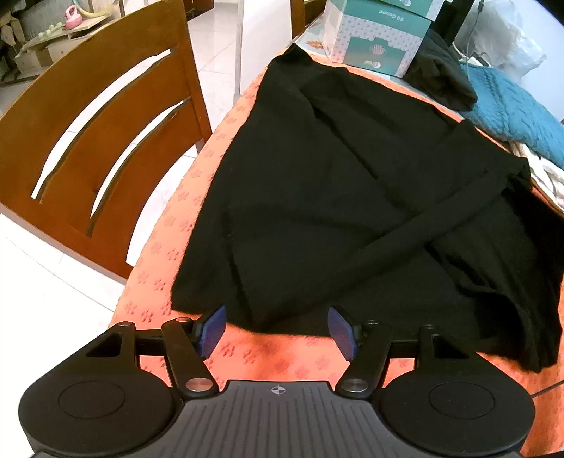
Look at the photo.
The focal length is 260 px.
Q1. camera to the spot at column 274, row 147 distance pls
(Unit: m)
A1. 0.266m.

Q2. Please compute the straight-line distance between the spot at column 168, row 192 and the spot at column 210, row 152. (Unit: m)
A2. 0.955m.

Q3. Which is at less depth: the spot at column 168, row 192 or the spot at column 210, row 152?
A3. The spot at column 210, row 152.

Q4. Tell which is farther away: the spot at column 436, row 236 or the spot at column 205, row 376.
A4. The spot at column 436, row 236.

